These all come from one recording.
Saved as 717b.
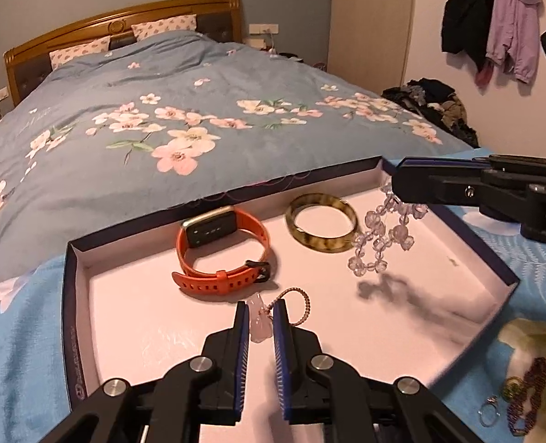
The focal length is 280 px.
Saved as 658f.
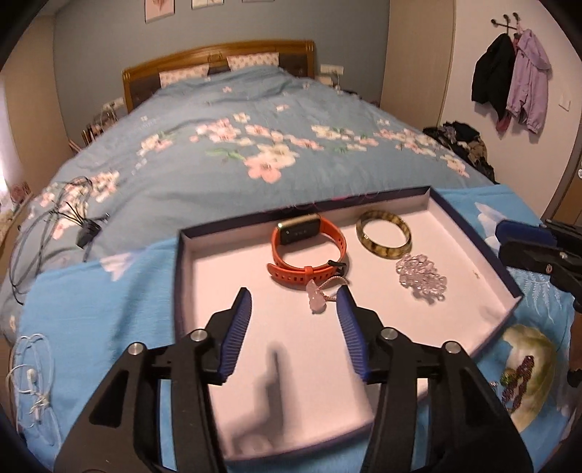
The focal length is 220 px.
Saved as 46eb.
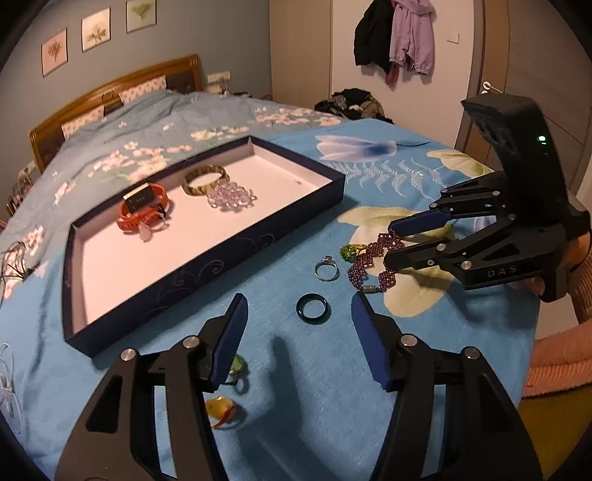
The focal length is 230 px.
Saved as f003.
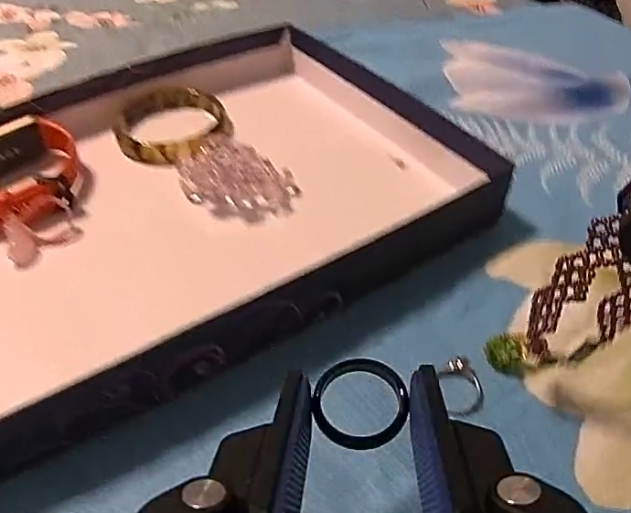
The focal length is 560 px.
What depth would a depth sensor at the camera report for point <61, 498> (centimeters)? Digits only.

15.4

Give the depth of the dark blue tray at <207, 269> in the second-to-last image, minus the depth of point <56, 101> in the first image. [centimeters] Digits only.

-70.7

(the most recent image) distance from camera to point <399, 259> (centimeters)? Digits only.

21.7

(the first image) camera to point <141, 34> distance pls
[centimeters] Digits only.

140.8

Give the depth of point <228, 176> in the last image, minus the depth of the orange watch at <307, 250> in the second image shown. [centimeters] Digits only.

4.9

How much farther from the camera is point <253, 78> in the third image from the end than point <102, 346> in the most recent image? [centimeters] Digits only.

116.5

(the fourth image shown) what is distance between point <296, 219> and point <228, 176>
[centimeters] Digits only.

3.9

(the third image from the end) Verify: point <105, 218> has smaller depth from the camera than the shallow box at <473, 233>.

No.

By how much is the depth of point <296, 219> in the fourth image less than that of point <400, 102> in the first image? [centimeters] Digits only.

122.0

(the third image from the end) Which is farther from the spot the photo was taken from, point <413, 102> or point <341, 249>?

point <413, 102>

